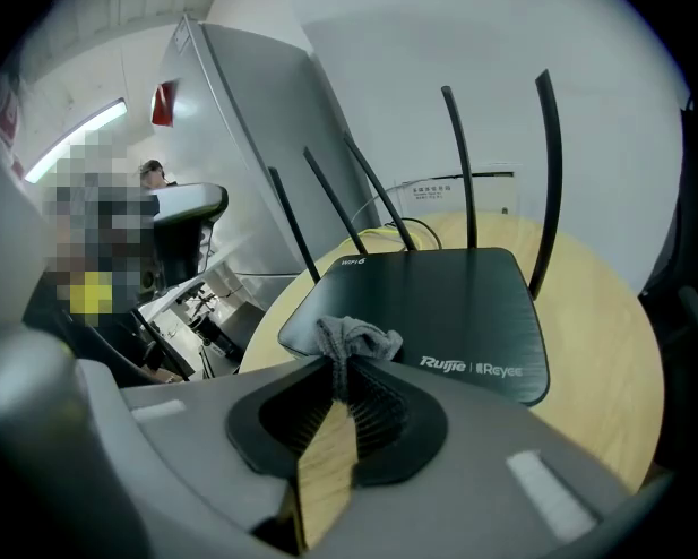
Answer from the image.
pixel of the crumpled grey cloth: (x=352, y=338)
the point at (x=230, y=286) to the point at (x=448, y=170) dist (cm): 145
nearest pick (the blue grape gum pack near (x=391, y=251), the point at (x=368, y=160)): Blue grape gum pack not found.
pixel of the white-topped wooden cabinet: White-topped wooden cabinet not visible.
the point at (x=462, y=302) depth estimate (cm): 13
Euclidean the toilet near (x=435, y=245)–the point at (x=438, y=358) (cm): Toilet not found.
